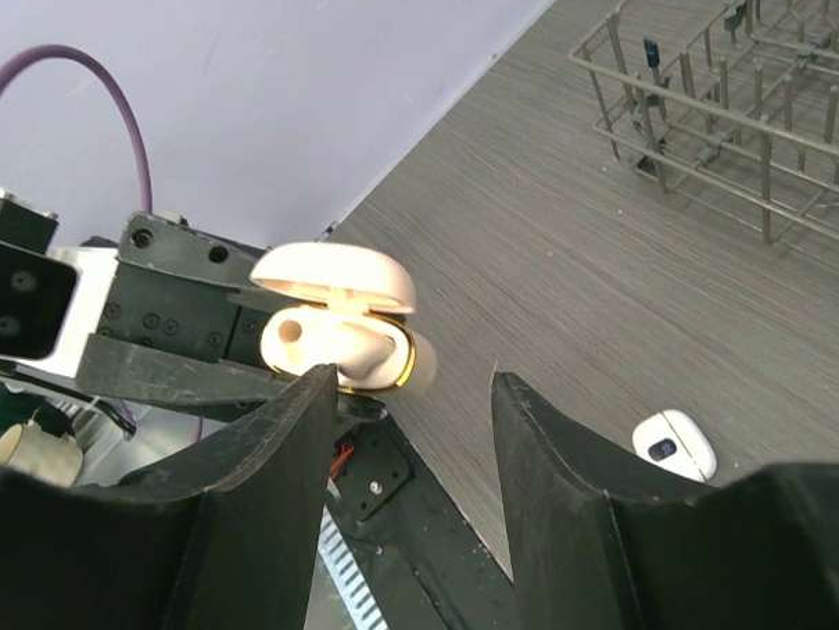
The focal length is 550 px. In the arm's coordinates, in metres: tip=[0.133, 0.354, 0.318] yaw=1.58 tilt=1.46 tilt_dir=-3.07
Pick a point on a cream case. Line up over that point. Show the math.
Cream case: pixel (347, 285)
Where the gripper would land: (412, 385)
Error right in the image: about -0.005 m
Error up in the image: about 0.020 m
Image right, in the arm's axes = (cos(yaw), sin(yaw)) = (cos(1.58), sin(1.58)) = (-0.009, 1.000)
Image up, in the arm's axes = (-sin(yaw), cos(yaw)) = (-1.000, -0.009)
Move = error right * image right + error up * image up = -0.005 * (-0.009, 1.000) + 0.020 * (-1.000, -0.009) = (-0.020, -0.005) m
New position = tip + move = (0.133, 0.354) + (-0.020, -0.005) = (0.113, 0.349) m
Distance to move = sqrt((-0.020)^2 + (-0.005)^2) = 0.021 m
Lined up already (within 0.02 m)? 0.021 >= 0.02, so no
